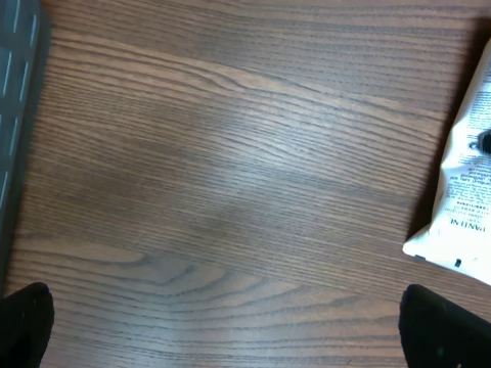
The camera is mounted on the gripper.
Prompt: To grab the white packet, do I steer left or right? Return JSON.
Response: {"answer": "right"}

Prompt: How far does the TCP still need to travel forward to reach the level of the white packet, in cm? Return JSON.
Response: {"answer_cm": 15.3}

